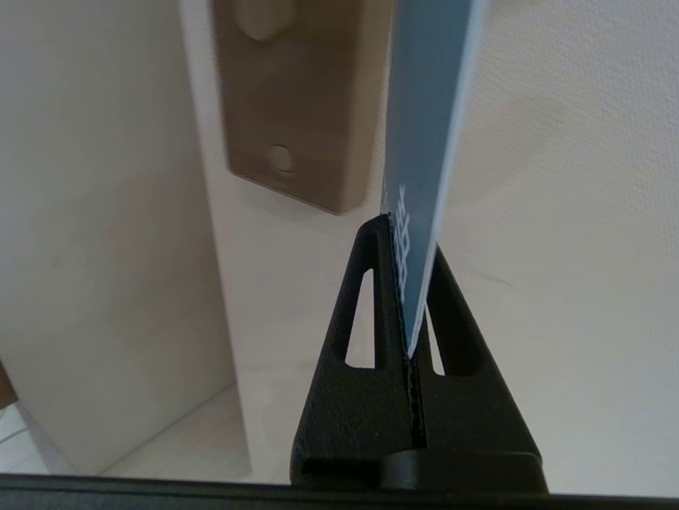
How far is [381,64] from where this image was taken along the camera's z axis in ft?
0.564

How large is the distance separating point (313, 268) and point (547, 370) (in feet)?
0.451

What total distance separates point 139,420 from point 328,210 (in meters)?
0.862

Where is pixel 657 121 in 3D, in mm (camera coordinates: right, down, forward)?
(100, -42, 139)

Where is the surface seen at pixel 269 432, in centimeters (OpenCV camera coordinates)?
(-7.0, 18.0, 46.2)

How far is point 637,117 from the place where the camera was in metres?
0.142

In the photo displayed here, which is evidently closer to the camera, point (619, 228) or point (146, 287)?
point (619, 228)

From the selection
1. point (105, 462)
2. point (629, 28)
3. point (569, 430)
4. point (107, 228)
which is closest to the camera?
point (629, 28)

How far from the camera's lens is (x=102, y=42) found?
19.98 inches

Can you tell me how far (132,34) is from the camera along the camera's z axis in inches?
20.59

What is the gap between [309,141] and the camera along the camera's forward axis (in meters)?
0.197

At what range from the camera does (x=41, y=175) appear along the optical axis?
0.539 meters

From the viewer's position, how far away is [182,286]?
2.599ft

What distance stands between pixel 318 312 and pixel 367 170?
0.396 ft

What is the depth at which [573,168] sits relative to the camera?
6.39 inches

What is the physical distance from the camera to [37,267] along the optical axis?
59.4 cm

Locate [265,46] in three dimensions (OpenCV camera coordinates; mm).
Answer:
(-29, -82, 179)

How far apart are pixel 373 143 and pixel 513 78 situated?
0.064 m

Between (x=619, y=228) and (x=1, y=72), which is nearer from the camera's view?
(x=619, y=228)

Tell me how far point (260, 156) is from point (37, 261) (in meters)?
0.513

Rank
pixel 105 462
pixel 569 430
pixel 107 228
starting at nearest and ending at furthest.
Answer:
pixel 569 430 → pixel 107 228 → pixel 105 462

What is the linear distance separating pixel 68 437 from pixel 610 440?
2.815 feet

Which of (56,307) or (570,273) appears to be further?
(56,307)
